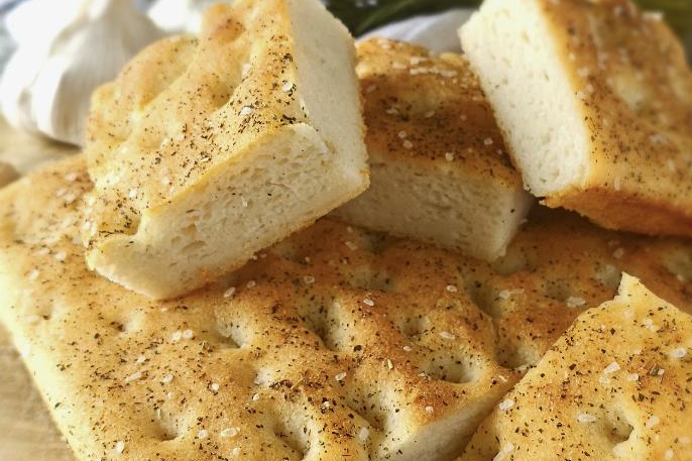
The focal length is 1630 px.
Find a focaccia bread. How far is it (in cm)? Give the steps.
Location: (223, 141)
Edges: (102, 271), (337, 20)
Apparent span = √((337 - 102)² + (271 - 20)²) = 344 px
Physical span ≈ 9.5 cm
Depth = focal length × physical span / apparent span = 1630 × 9.5 / 344 = 45.0 cm
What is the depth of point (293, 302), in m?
0.458
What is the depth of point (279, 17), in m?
0.460
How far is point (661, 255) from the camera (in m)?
0.488
